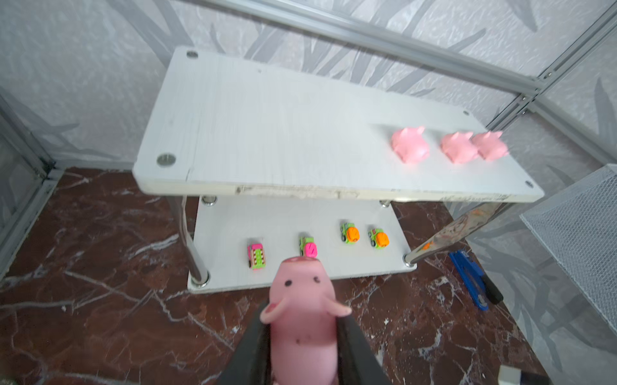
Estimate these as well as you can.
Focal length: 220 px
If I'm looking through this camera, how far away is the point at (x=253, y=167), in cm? ~18.8 centimeters.
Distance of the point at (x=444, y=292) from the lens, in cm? ~58.5 centimeters.
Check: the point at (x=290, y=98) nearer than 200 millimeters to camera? No.
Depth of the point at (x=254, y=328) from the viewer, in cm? ~7.7 centimeters.
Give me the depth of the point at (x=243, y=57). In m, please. ~0.429 meters.
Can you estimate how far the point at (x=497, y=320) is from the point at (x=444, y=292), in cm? ~15.8 centimeters.
